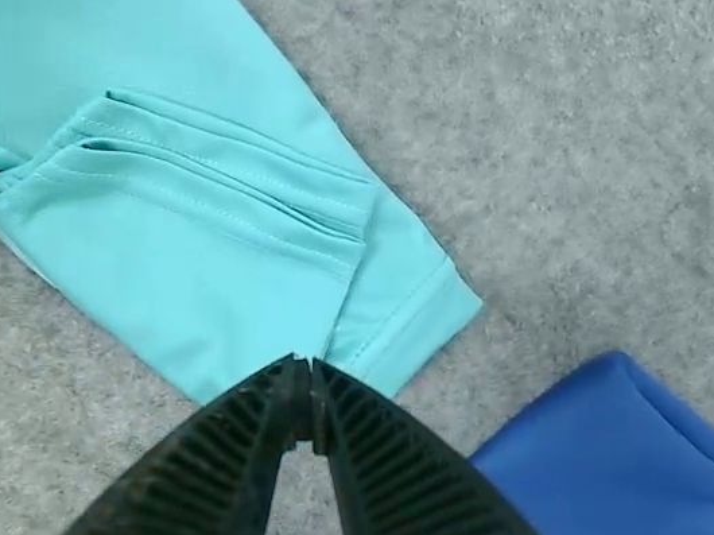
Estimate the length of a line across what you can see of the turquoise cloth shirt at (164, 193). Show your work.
Actual size ≈ 12.2 cm
Edge pixels: (78, 307), (276, 48)
Apparent size = √((276 - 78)² + (307 - 48)²) = 326 px
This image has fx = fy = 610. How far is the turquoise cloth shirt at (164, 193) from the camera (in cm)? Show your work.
Depth = focal length × actual size / apparent size = 610 × 12.2 / 326 = 22.8 cm
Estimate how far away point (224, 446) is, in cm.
10.3
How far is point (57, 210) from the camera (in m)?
0.221
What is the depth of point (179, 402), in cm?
25.5
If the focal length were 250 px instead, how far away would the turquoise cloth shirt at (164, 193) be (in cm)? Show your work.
Depth = focal length × actual size / apparent size = 250 × 12.2 / 326 = 9.4 cm
